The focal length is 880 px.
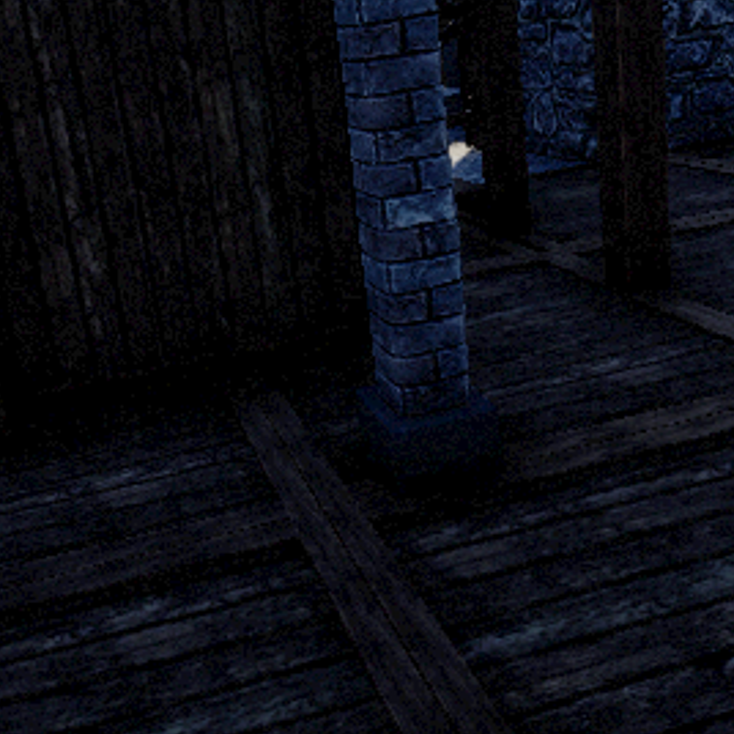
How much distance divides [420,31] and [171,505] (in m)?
2.61

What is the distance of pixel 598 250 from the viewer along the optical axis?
775 cm

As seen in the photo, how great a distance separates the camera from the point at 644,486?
441 centimetres

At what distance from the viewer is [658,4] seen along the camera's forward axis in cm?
594

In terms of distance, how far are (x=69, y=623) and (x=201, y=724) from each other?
33.8 inches

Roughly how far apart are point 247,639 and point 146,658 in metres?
0.40

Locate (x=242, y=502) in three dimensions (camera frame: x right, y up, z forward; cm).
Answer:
(-66, -66, 452)

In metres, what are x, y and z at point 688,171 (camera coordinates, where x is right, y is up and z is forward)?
(3.46, 2.23, 10.15)

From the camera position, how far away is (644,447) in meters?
4.66

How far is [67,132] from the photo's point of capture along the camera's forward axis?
4.81 metres

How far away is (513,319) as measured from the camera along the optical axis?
6.50 metres

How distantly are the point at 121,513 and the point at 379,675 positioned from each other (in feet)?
5.73

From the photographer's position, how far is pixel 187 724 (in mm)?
3202

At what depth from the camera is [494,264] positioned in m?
7.62

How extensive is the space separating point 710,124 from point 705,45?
0.98 m

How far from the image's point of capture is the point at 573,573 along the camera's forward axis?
385cm

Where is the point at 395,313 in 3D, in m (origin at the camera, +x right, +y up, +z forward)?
(0.11, 0.27, 4.15)
